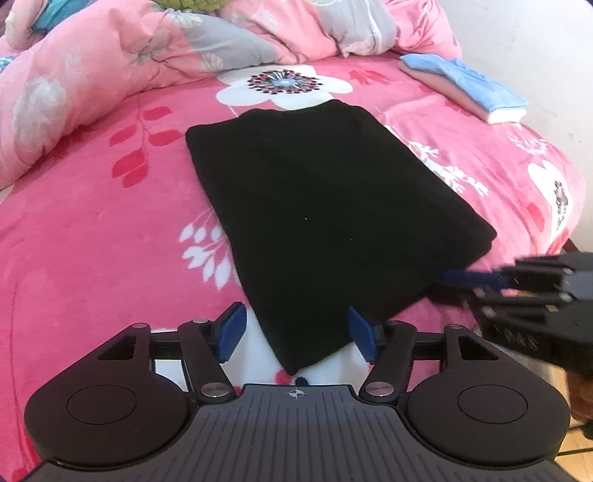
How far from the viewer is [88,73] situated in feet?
0.80

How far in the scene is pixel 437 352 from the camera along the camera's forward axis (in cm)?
8.7

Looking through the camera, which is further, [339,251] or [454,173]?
[454,173]

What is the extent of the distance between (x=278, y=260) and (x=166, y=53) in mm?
415

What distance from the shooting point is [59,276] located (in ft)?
0.59

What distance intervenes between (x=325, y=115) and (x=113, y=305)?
0.32 metres

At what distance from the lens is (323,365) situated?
0.16 meters

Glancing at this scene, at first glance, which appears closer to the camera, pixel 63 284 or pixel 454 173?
pixel 63 284

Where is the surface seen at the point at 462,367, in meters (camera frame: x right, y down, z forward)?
(0.046, 0.034, 0.062)

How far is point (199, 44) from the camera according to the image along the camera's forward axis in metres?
0.35

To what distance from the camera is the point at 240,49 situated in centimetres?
38.8

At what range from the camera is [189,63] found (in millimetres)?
374

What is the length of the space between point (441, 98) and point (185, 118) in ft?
1.67

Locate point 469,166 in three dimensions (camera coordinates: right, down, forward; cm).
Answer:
(23.0, -10.5, 31.0)

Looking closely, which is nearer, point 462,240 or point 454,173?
point 462,240

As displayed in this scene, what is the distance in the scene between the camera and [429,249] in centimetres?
21.3

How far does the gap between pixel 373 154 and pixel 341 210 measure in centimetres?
9.5

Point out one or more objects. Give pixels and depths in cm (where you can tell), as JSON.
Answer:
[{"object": "black garment", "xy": [326, 207], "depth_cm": 22.7}, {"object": "wall", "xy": [537, 55]}, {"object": "bed", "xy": [92, 241], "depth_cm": 20.6}]
